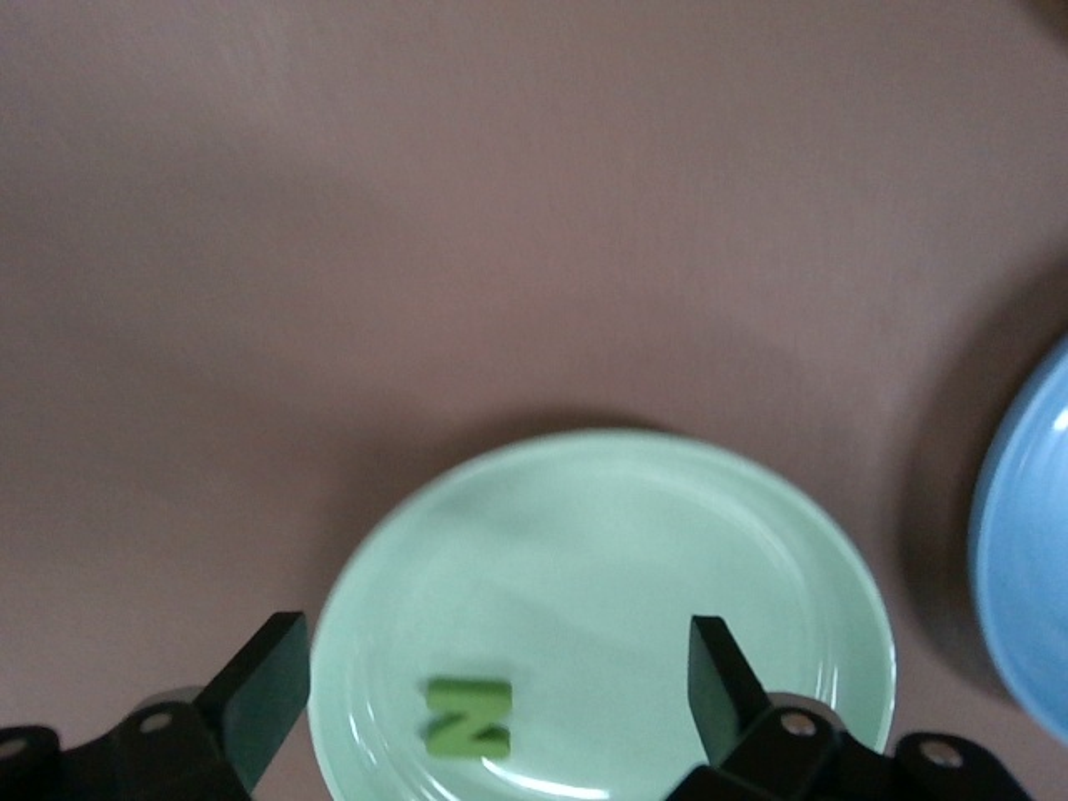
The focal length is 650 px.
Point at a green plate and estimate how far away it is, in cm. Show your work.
Pixel: (551, 568)
Endpoints: (324, 615), (885, 615)
Span in pixels = 885 - 324 = 561 px
Actual span ≈ 18.4 cm
Depth = focal length · actual span / span in pixels = 650 · 18.4 / 561 = 21.3 cm
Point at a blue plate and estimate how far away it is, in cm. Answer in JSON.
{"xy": [1022, 493], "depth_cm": 21.8}
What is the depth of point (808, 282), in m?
0.211
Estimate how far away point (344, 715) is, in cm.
22.4
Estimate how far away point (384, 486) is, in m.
0.225
